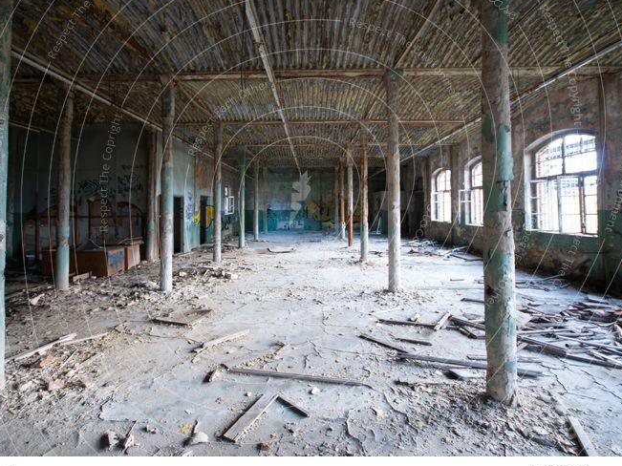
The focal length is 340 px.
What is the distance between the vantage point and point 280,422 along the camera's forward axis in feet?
10.8

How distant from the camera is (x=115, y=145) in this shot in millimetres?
13413

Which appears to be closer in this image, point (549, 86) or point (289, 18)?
point (289, 18)

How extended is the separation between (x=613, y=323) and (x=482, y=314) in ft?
6.48

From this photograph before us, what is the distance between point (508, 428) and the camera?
10.4ft

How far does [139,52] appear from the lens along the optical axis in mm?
7269

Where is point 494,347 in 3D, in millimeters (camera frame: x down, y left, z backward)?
(1160, -1862, -3529)

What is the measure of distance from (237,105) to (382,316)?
8.34 metres

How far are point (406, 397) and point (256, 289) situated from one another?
587cm

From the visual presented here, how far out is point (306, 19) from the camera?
6253 mm

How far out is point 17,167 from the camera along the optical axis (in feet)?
43.0

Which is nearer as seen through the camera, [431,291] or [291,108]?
[431,291]

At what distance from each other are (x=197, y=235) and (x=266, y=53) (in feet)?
44.6

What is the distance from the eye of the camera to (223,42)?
22.6 ft

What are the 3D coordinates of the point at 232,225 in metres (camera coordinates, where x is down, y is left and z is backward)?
(-0.60, 6.36, -26.77)

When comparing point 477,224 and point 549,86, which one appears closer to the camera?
point 549,86

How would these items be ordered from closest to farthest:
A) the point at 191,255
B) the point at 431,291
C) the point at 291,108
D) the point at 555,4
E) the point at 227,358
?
1. the point at 227,358
2. the point at 555,4
3. the point at 431,291
4. the point at 291,108
5. the point at 191,255

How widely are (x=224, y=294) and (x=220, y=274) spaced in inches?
96.6

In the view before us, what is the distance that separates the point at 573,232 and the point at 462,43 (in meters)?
6.70

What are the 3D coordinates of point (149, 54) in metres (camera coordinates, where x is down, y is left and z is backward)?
(-4.04, 3.67, -7.35)

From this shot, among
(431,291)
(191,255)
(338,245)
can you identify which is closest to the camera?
(431,291)

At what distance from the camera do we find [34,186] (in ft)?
43.4

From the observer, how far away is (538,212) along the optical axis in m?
11.5
